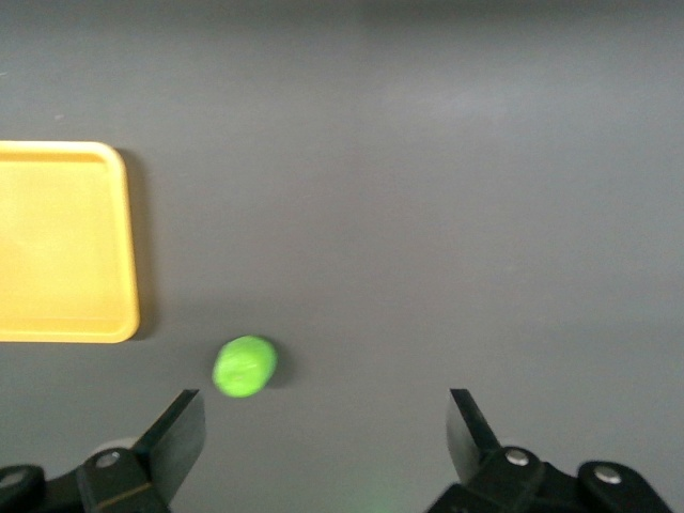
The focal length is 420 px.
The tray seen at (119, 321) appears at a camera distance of 0.581 meters.
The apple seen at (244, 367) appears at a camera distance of 0.525 meters.
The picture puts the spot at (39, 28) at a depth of 0.511 meters.
